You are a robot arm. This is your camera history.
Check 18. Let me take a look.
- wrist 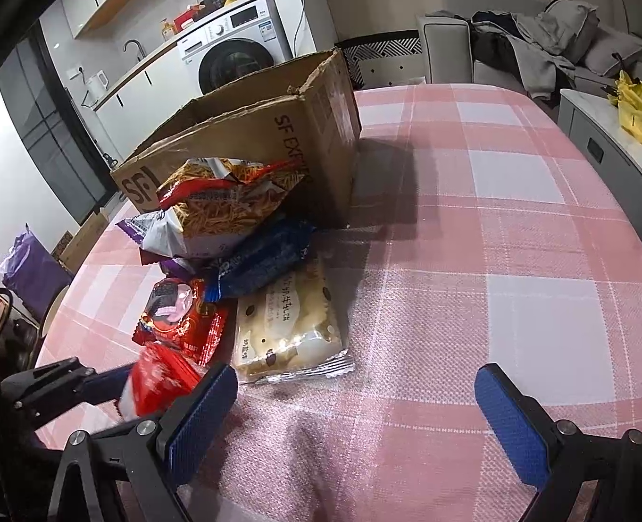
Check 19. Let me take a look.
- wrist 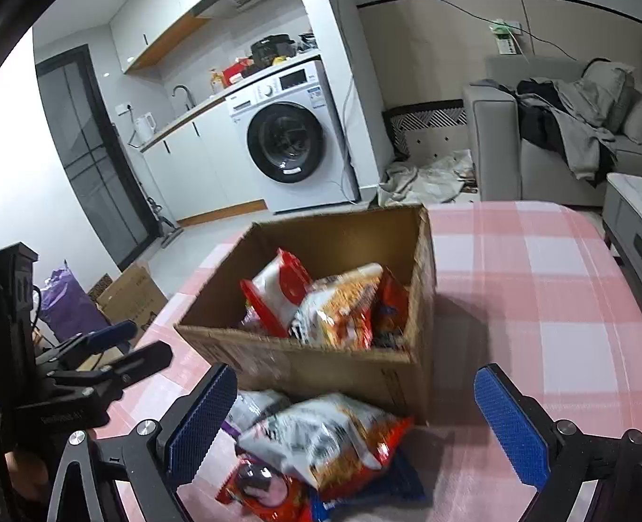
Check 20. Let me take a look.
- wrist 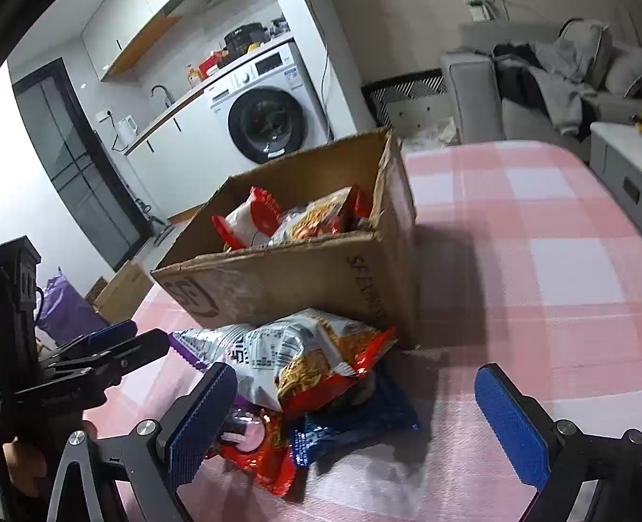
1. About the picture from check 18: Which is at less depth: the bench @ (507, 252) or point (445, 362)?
point (445, 362)
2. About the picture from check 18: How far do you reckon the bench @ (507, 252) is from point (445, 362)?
about 98 mm
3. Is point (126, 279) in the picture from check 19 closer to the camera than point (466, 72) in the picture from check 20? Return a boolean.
false
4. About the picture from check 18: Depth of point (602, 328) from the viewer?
about 117 mm
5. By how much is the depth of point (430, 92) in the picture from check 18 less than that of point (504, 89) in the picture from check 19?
796 mm
